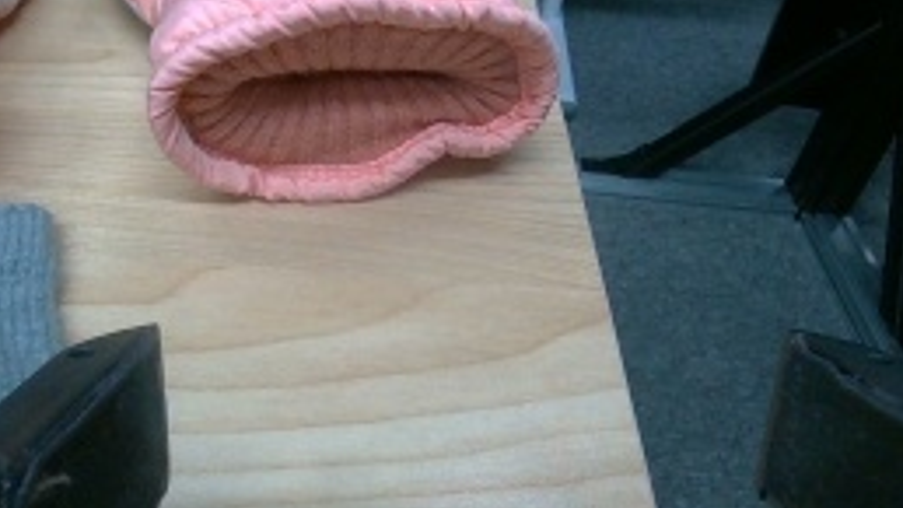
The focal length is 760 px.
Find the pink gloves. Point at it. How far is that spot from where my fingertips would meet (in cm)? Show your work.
Where the fingertips would meet: pixel (447, 380), depth ≈ 11.2 cm
Pink gloves: pixel (348, 75), depth ≈ 18.5 cm
Ahead = object depth - fingertip depth = 18.5 - 11.2 = 7.3 cm
Right of the fingertips ≈ -1.8 cm
Down from the fingertips ≈ -7.0 cm
Straight-line distance = sqrt(ahead^2 + right^2 + down^2) = sqrt(7.3^2 + (-1.8)^2 + (-7.0)^2) = 10.3 cm
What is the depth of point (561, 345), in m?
0.165
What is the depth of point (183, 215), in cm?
18.6
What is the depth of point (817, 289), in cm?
109.5
